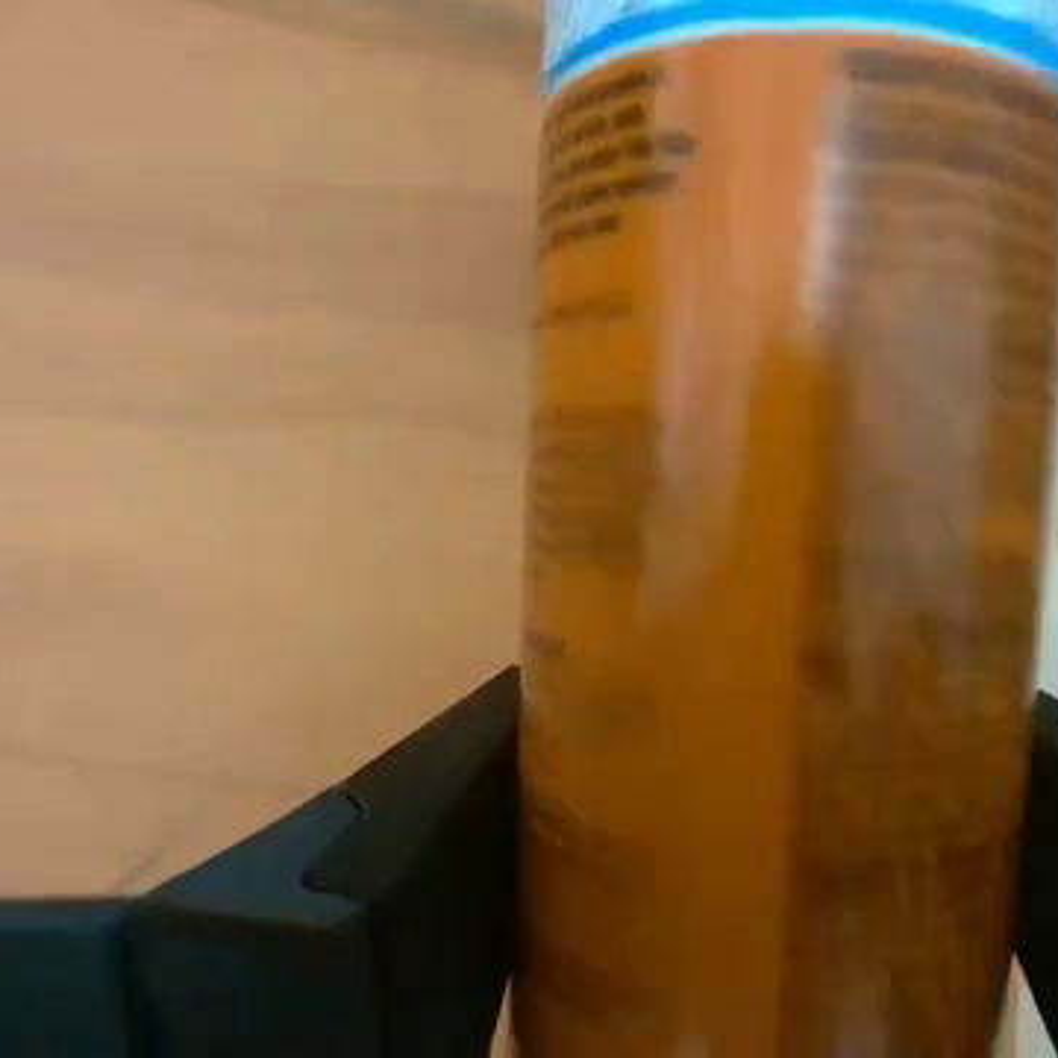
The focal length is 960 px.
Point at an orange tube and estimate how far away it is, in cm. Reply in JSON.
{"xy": [809, 171], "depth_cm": 6.0}
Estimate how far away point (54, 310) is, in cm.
14.9
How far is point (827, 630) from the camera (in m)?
0.063
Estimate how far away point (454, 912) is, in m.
0.073
